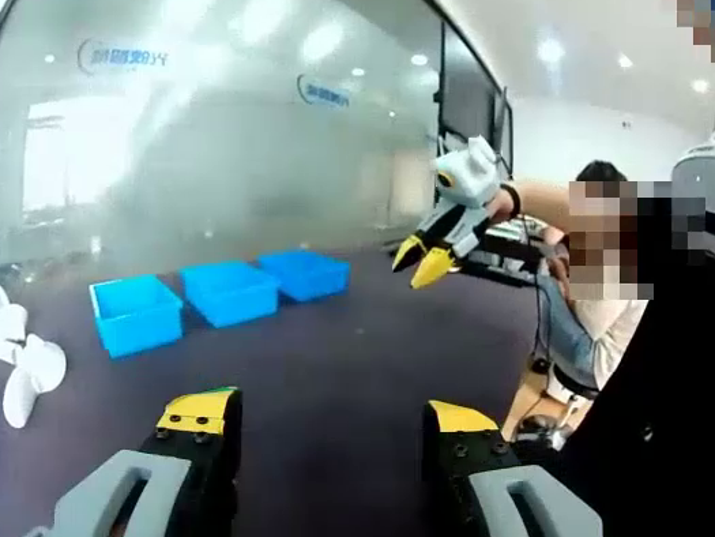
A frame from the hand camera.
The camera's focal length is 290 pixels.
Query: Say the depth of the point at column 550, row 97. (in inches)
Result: around 95.3 inches
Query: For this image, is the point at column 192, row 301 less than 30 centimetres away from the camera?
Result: no
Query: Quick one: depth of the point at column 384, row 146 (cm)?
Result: around 113.1 centimetres
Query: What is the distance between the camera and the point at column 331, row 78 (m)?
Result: around 0.828 metres
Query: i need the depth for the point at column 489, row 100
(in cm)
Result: around 100.6 centimetres
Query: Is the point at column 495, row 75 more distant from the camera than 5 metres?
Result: no
